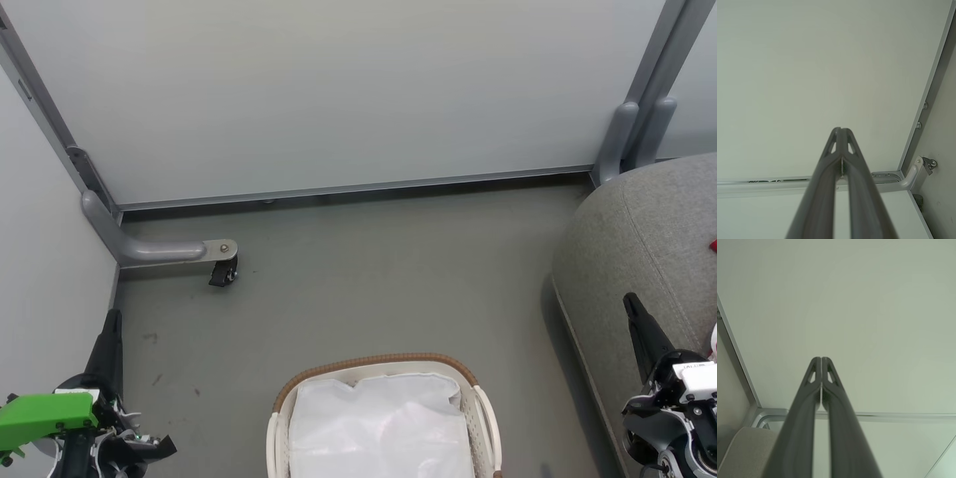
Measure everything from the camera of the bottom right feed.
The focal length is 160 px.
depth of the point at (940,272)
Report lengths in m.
0.490
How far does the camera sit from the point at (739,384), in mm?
790
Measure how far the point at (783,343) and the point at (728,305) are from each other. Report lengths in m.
0.245
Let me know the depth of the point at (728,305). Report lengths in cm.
54.6
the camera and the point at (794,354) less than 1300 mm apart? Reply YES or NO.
YES.
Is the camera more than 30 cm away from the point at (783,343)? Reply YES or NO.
YES.
